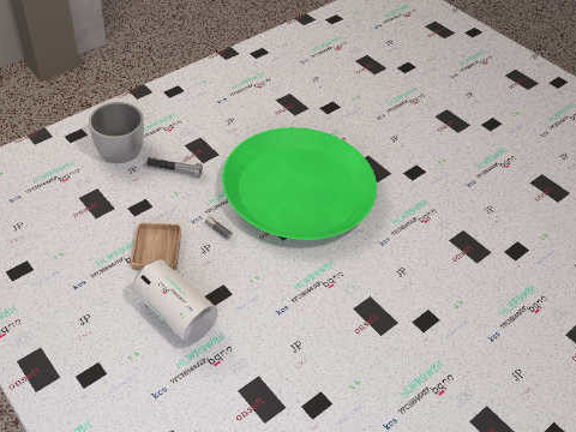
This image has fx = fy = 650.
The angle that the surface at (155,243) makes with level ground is 0 deg.
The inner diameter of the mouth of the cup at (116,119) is 8.8 centimetres.
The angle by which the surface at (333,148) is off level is 42 deg.
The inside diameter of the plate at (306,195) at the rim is 26.0 centimetres.
